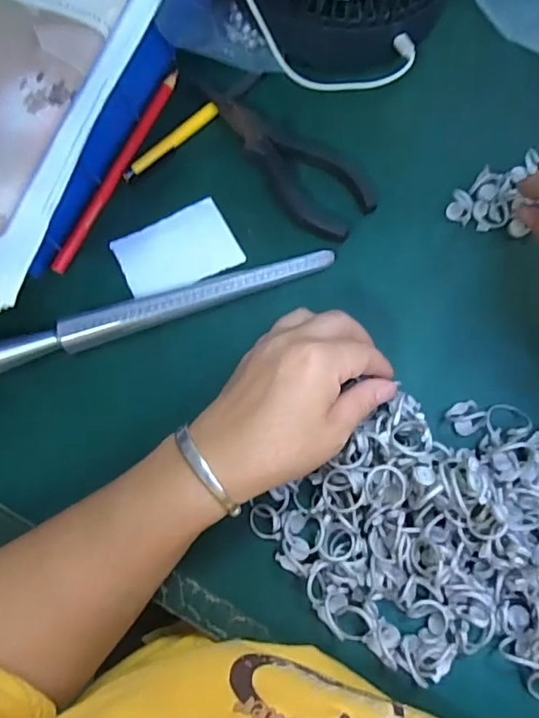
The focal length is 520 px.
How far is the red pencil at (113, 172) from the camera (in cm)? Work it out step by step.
Opposite edges: (178, 72), (56, 272)
Actual span across the view ≈ 16.4 cm
Span in the image = √((178 − 56)² + (272 − 72)²) = 234 px
Distance = focal length × actual span / span in the image = 520 × 16.4 / 234 = 36.4 cm
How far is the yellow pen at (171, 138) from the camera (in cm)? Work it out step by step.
Opposite edges: (125, 179), (216, 106)
Actual span across the view ≈ 8.2 cm
Span in the image = √((216 − 125)² + (179 − 106)²) = 117 px
Distance = focal length × actual span / span in the image = 520 × 8.2 / 117 = 36.4 cm
